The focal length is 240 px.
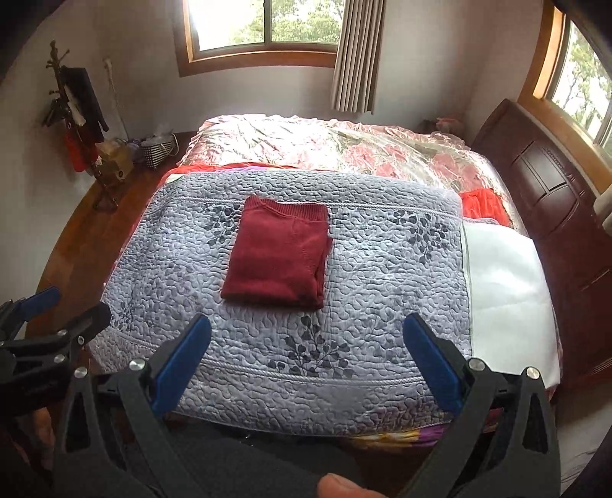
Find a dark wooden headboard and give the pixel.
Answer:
[555,199]

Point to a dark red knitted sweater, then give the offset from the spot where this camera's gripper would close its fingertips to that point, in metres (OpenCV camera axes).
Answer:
(279, 257), offset (-0.068, -0.023, 0.430)

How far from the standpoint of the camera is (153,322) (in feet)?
1.567

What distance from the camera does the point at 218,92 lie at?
1.708 metres

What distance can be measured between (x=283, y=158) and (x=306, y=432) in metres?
1.212

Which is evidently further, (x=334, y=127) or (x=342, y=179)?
(x=334, y=127)

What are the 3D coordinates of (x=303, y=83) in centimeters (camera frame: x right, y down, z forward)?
(-3.5, -144.1, 165.3)

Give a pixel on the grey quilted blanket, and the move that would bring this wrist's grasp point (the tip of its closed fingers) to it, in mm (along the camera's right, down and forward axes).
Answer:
(383,276), offset (192, 28, 454)

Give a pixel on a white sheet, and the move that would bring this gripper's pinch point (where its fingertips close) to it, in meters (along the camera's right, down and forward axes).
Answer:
[505, 287], offset (0.633, 0.081, 0.421)

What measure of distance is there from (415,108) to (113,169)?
9.760 ft

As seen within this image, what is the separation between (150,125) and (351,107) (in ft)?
7.029

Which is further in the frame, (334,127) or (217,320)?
(334,127)

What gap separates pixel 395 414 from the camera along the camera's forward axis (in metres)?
0.418

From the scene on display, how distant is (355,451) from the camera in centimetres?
43.2

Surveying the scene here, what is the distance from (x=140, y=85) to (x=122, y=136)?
0.705 m

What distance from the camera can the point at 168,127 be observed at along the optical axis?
1948 mm

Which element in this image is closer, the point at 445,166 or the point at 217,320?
the point at 217,320

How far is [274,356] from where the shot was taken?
0.487 meters

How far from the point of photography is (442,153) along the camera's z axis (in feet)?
3.911

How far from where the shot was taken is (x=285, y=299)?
0.519 meters

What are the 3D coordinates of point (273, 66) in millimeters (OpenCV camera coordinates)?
(-293, -1556, 1521)
